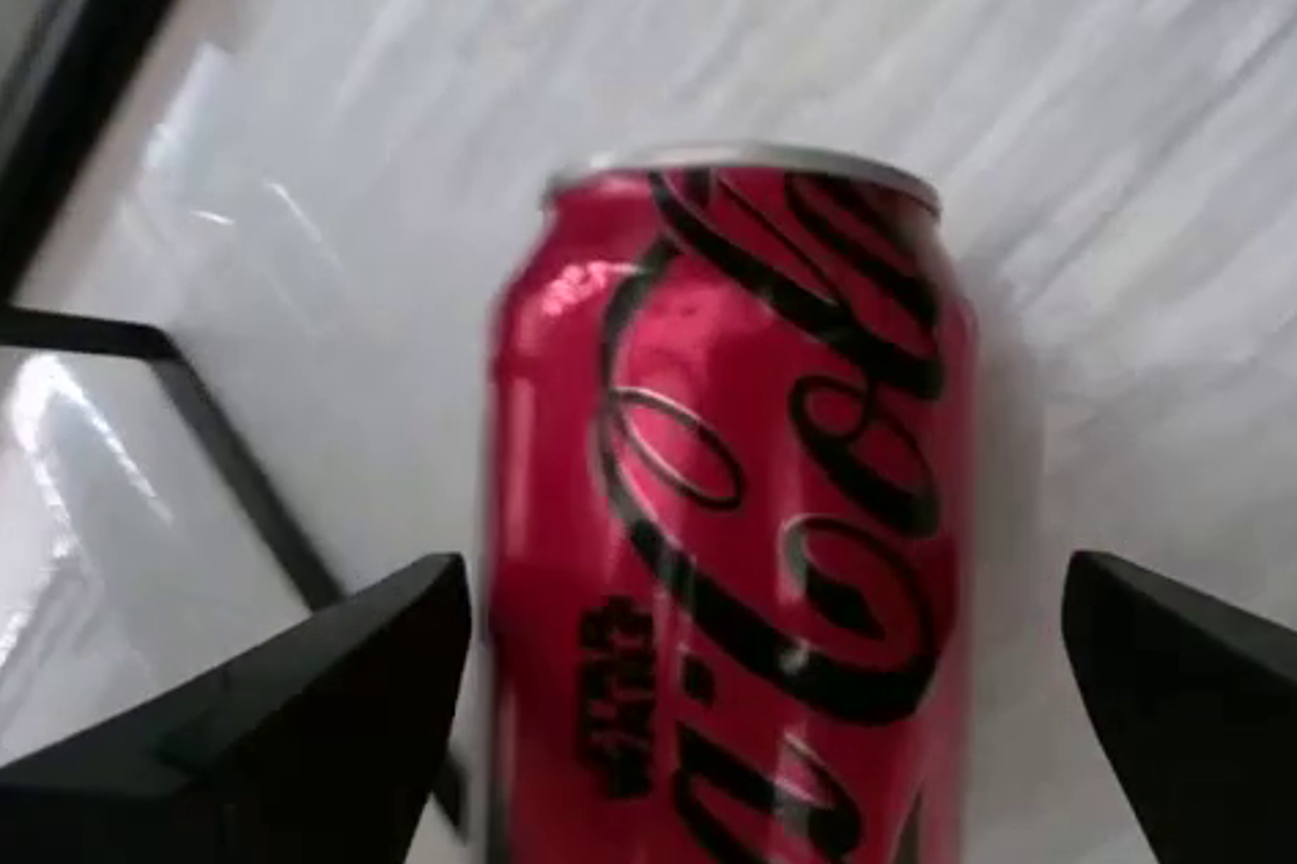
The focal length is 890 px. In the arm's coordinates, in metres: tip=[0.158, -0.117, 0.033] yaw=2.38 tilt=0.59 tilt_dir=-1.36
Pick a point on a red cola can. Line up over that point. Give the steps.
Red cola can: pixel (738, 541)
Where the gripper would land: (779, 593)
Offset right in the picture ~ 0.002 m
Offset up in the picture ~ 0.009 m
Picture right, in the arm's axes = (cos(yaw), sin(yaw)) = (cos(2.38), sin(2.38)) = (-0.724, 0.690)
Picture up, in the arm's axes = (-sin(yaw), cos(yaw)) = (-0.690, -0.724)
Move = offset right * picture right + offset up * picture up = 0.002 * (-0.724, 0.690) + 0.009 * (-0.690, -0.724) = (-0.008, -0.005) m
Goal = tip + move = (0.158, -0.117) + (-0.008, -0.005) = (0.150, -0.122) m
Length of the move = sqrt((-0.008)**2 + (-0.005)**2) = 0.009 m
Already lined up (within 0.02 m)? 0.009 < 0.02, so yes
